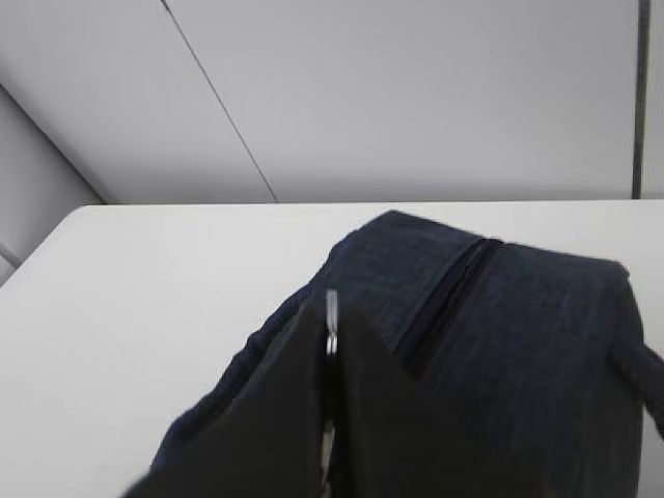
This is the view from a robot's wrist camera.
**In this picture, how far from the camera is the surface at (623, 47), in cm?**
About 34.6 cm from the camera.

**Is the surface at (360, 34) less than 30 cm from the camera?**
No.

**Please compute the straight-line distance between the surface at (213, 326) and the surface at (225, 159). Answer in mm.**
About 221 mm apart.

